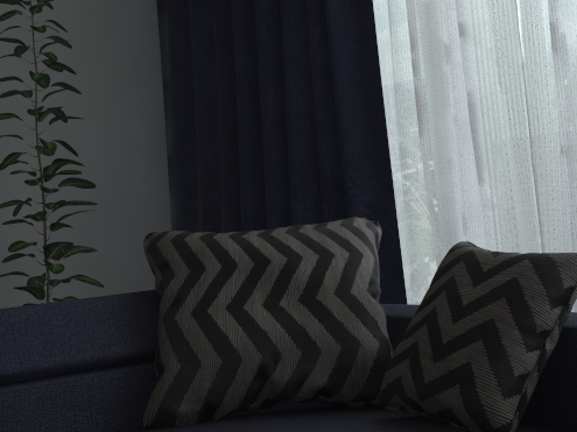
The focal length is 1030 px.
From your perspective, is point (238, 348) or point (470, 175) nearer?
point (238, 348)

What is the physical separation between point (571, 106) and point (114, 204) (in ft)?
7.93

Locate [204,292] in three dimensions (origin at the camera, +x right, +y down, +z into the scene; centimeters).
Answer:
(-19, 17, 242)

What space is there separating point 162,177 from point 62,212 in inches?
19.5

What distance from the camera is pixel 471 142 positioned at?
3157 millimetres

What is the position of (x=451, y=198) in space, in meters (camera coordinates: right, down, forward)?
(0.52, -0.06, 3.26)

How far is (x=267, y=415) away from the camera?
7.82 ft

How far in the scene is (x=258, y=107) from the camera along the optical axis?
4.07 metres

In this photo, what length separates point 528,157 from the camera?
293 centimetres

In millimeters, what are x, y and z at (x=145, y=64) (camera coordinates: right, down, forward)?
(-656, -693, 4697)

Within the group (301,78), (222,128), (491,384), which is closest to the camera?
(491,384)

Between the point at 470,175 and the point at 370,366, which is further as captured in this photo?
the point at 470,175

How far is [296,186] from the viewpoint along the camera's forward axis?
3773mm

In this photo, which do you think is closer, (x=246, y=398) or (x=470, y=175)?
(x=246, y=398)

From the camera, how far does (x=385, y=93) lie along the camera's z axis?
3.48 metres

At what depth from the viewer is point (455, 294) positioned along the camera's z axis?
2129mm

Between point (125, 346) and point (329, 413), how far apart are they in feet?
1.64

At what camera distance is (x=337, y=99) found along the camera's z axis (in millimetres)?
3543

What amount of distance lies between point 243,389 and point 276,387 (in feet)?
0.24

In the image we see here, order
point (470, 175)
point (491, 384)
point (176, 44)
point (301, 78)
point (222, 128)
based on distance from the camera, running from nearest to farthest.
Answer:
1. point (491, 384)
2. point (470, 175)
3. point (301, 78)
4. point (222, 128)
5. point (176, 44)

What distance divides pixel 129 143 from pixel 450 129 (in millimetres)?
1856

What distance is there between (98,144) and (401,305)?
7.69ft

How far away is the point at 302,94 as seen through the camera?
12.3ft
